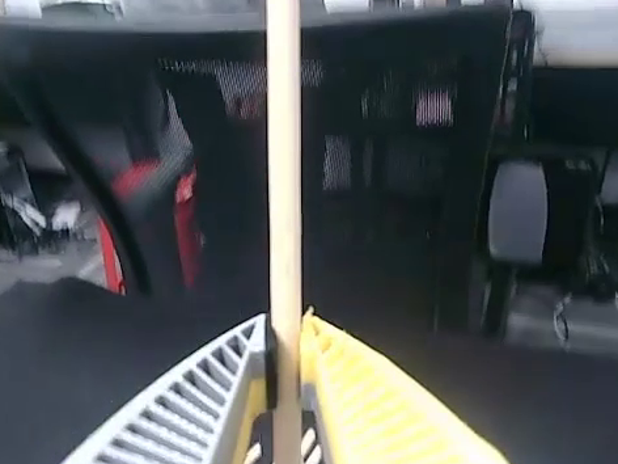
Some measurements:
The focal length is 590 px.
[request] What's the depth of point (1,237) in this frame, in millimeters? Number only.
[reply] 2089
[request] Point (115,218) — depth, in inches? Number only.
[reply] 25.4
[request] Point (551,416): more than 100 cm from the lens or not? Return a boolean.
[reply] false
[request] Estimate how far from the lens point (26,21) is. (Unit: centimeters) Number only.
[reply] 51.9
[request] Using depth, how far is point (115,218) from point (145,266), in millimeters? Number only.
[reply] 68
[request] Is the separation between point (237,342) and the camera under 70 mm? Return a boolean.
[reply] false
